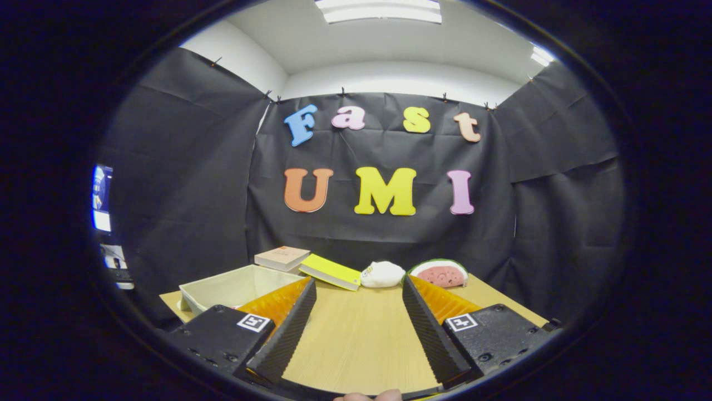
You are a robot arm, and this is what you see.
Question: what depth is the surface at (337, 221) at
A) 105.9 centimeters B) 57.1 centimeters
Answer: A) 105.9 centimeters

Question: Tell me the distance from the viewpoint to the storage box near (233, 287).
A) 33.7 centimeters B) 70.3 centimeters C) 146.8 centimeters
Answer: A) 33.7 centimeters

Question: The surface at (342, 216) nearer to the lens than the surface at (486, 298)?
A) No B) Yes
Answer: A) No

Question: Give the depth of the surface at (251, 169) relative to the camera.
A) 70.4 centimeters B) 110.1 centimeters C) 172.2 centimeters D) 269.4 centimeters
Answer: B) 110.1 centimeters

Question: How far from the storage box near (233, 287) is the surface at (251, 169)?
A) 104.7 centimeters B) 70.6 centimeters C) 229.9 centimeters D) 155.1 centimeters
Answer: A) 104.7 centimeters

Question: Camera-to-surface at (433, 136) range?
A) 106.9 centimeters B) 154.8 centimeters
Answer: A) 106.9 centimeters

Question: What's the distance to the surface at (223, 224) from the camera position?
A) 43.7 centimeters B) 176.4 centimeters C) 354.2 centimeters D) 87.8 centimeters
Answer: D) 87.8 centimeters

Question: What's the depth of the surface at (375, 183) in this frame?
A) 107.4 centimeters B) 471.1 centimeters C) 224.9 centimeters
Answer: A) 107.4 centimeters

